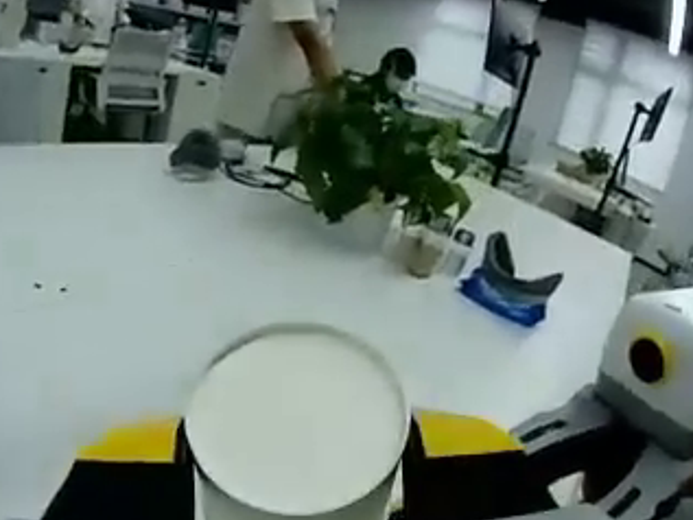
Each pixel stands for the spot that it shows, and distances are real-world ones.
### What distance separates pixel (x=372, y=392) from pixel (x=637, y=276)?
4937mm

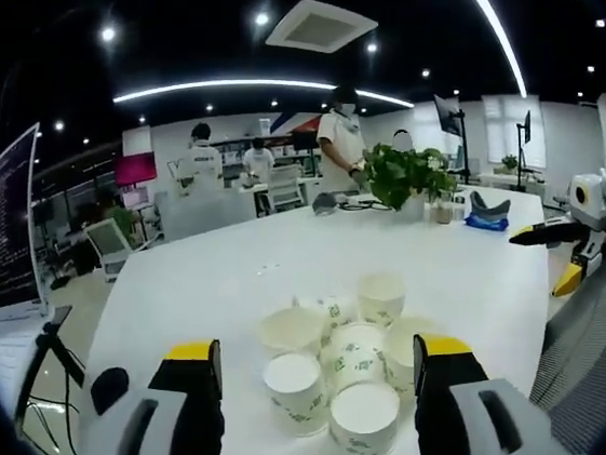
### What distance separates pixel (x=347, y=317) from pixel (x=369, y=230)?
517mm

